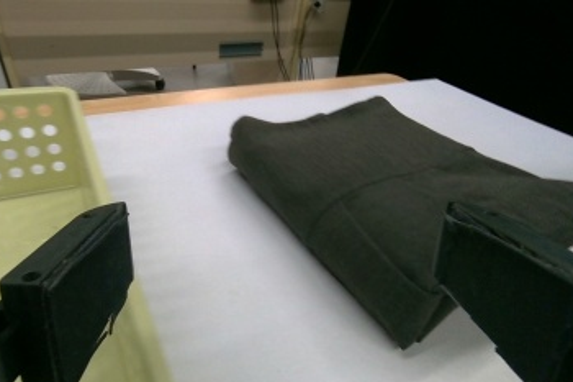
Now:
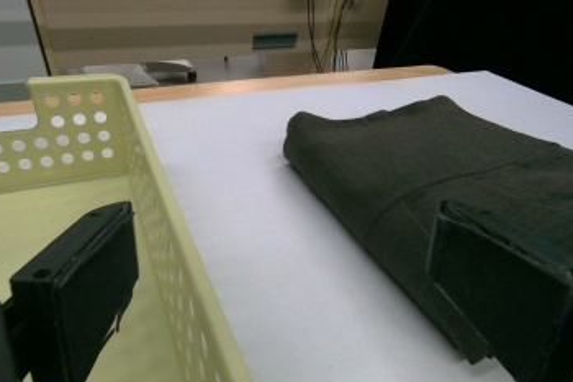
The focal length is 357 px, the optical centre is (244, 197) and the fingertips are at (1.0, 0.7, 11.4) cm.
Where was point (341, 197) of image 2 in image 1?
[284, 199]
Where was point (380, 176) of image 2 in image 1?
[319, 178]
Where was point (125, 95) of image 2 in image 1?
[72, 108]
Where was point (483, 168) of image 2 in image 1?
[411, 169]
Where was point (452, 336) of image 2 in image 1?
[387, 325]
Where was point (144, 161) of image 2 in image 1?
[89, 175]
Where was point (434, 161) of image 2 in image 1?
[368, 163]
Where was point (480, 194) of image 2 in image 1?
[408, 194]
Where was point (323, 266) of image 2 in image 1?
[271, 271]
